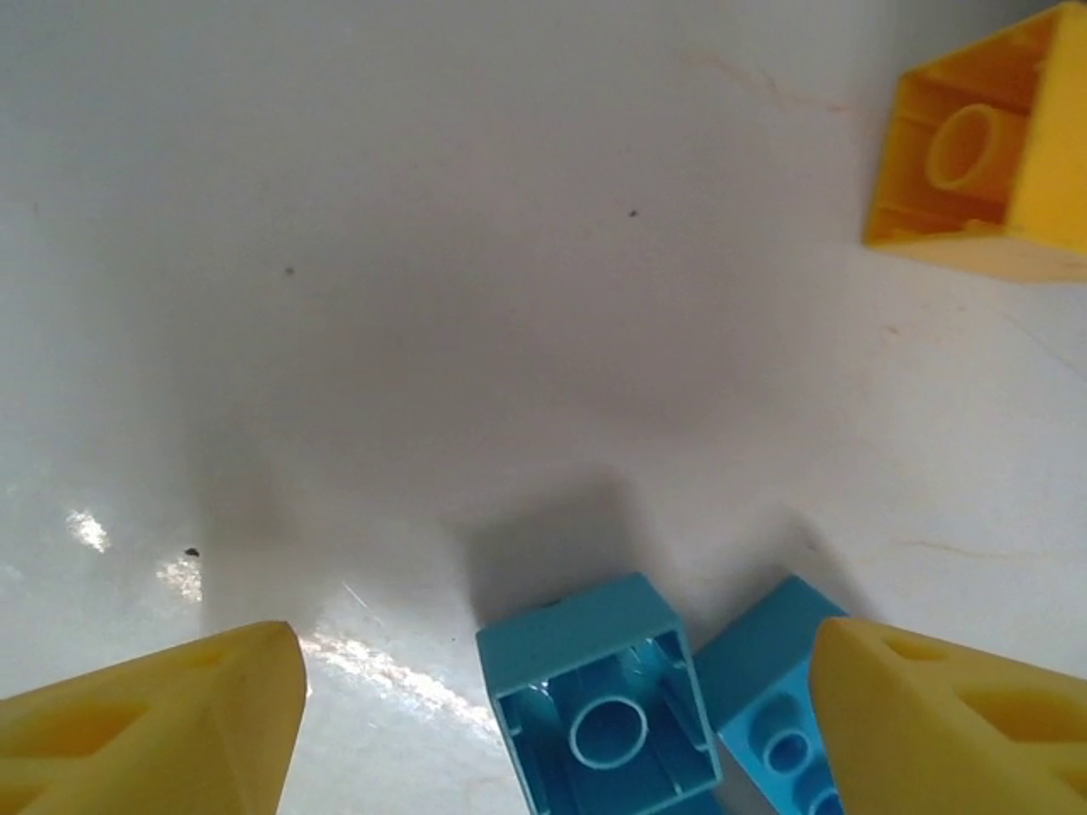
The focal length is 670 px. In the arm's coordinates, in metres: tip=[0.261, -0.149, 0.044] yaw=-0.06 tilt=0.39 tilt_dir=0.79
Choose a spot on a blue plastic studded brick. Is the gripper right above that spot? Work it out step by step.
Blue plastic studded brick: pixel (595, 695)
Spot straight below the gripper: (514, 576)
Offset right in the picture ≈ 0.009 m
Offset up in the picture ≈ -0.012 m
Picture right, in the arm's axes = (cos(yaw), sin(yaw)) = (cos(-0.06), sin(-0.06)) = (0.998, -0.060)
Picture up, in the arm's axes = (-sin(yaw), cos(yaw)) = (0.060, 0.998)
Move = offset right * picture right + offset up * picture up = 0.009 * (0.998, -0.060) + (-0.012) * (0.060, 0.998) = (0.008, -0.013) m
Goal = tip + move = (0.261, -0.149) + (0.008, -0.013) = (0.269, -0.162) m
Length of the move = sqrt(0.008^2 + (-0.013)^2) = 0.015 m
Lined up (within 0.02 m)? 0.015 < 0.02, so yes
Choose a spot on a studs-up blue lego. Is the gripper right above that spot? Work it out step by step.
Studs-up blue lego: pixel (753, 666)
Spot straight below the gripper: (514, 576)
Offset right in the picture ≈ 0.041 m
Offset up in the picture ≈ -0.018 m
Picture right, in the arm's axes = (cos(yaw), sin(yaw)) = (cos(-0.06), sin(-0.06)) = (0.998, -0.060)
Picture up, in the arm's axes = (-sin(yaw), cos(yaw)) = (0.060, 0.998)
Move = offset right * picture right + offset up * picture up = 0.041 * (0.998, -0.060) + (-0.018) * (0.060, 0.998) = (0.040, -0.020) m
Goal = tip + move = (0.261, -0.149) + (0.040, -0.020) = (0.301, -0.169) m
Length of the move = sqrt(0.040^2 + (-0.020)^2) = 0.045 m
Lined up (within 0.02 m)? 0.045 >= 0.02, so no
